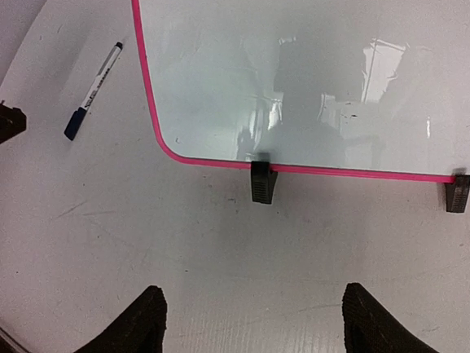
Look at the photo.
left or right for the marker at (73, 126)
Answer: left
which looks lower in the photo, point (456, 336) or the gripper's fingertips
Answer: point (456, 336)
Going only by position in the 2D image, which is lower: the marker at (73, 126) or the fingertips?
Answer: the fingertips
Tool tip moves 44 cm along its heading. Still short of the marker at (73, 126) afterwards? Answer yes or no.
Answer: no
